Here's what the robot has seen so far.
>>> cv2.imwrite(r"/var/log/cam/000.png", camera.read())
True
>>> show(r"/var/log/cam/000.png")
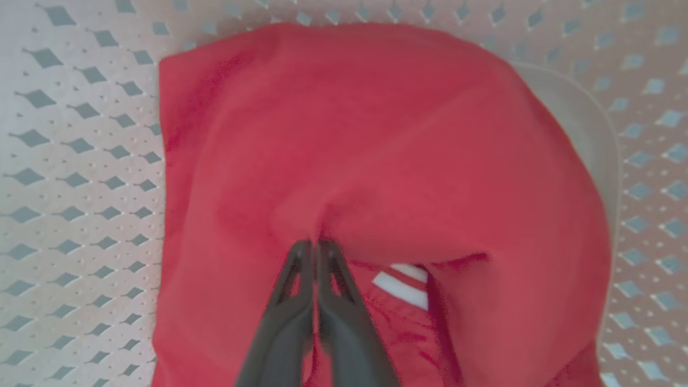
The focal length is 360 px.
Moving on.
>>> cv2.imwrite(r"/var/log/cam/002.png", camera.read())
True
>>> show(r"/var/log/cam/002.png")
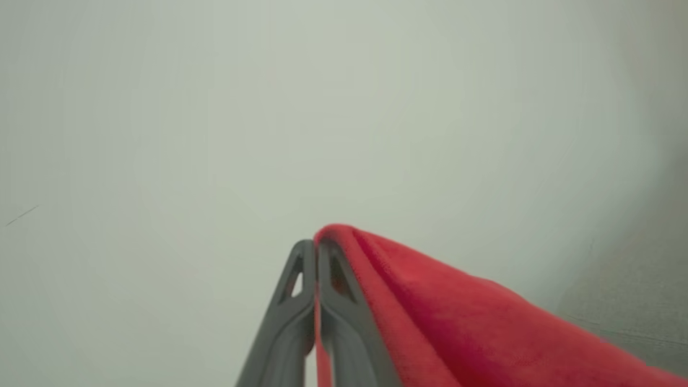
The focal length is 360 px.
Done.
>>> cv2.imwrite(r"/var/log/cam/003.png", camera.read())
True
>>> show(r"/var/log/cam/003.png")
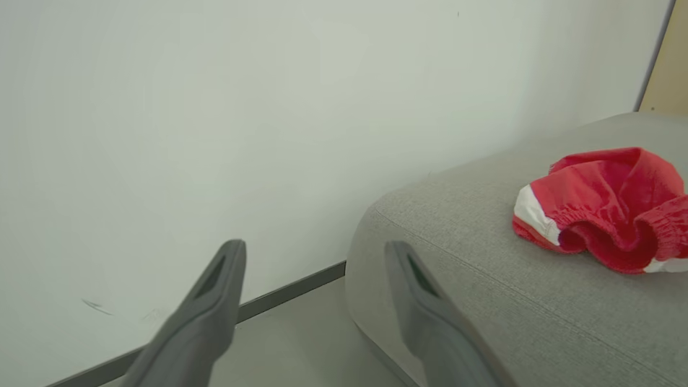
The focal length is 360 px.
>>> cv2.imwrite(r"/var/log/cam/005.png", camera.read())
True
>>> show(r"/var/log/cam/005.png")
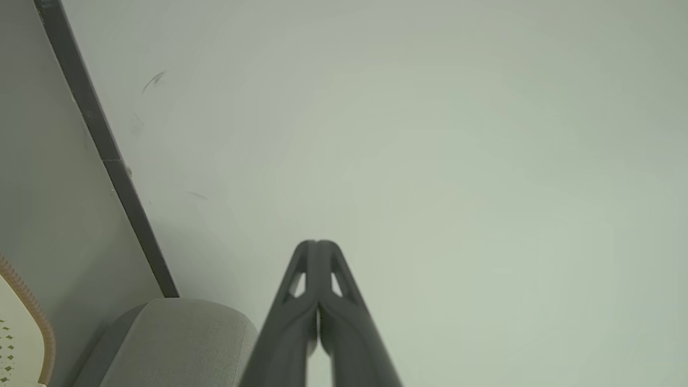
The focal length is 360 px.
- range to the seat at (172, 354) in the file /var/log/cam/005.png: 61.0 centimetres
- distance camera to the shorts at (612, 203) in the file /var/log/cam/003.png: 38.6 centimetres
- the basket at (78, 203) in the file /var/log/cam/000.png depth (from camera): 12.5 centimetres
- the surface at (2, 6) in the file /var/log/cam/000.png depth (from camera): 8.4 centimetres
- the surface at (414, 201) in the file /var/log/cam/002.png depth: 72.2 centimetres
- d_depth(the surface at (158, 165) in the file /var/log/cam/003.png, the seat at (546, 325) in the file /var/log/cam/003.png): 22.0 centimetres
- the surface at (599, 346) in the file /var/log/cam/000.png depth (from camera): 15.3 centimetres
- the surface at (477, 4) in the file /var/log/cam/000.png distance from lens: 10.8 centimetres
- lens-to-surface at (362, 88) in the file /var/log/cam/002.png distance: 71.6 centimetres
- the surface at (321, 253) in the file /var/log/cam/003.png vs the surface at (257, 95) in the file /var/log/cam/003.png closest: The surface at (257, 95) in the file /var/log/cam/003.png
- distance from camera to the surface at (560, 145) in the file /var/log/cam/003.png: 73.6 centimetres
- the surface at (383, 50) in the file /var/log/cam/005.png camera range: 67.4 centimetres
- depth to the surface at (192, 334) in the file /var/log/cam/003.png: 7.4 centimetres
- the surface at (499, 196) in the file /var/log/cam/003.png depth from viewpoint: 53.9 centimetres
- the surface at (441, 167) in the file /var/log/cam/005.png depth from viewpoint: 79.8 centimetres
